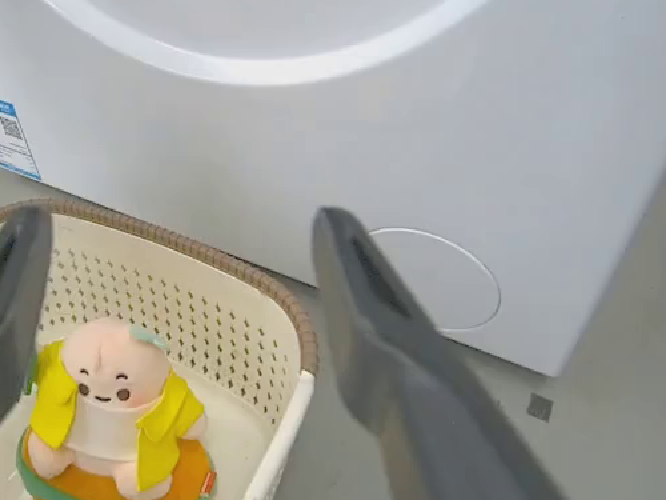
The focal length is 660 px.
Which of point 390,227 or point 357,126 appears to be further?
point 390,227

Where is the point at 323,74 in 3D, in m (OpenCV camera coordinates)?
(-0.006, -0.117, 0.437)

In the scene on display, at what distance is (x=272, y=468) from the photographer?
0.355 metres

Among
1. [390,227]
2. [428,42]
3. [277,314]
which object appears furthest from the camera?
[390,227]

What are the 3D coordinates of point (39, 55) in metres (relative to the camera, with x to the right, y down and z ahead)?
(-0.255, -0.173, 0.528)

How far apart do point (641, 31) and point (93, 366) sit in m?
0.351

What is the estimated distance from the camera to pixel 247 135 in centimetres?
50.2

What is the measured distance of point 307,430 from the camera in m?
0.558

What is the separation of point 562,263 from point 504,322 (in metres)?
0.083

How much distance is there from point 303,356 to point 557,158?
0.190 m

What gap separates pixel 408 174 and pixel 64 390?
0.271 m

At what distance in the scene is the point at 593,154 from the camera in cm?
41.0

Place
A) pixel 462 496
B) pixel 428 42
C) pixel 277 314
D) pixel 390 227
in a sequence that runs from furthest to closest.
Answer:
pixel 390 227 > pixel 277 314 > pixel 428 42 > pixel 462 496

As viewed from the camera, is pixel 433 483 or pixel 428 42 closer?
pixel 433 483

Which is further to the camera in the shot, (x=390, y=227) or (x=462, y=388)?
(x=390, y=227)

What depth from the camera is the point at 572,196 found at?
1.435 ft

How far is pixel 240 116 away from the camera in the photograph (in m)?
0.491

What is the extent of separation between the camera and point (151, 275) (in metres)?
0.508

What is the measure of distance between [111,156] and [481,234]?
13.00 inches

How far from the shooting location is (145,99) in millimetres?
517

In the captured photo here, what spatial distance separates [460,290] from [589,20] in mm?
232

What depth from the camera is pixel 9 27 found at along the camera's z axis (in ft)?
1.693

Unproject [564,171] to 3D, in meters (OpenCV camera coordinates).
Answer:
(0.132, -0.048, 0.426)
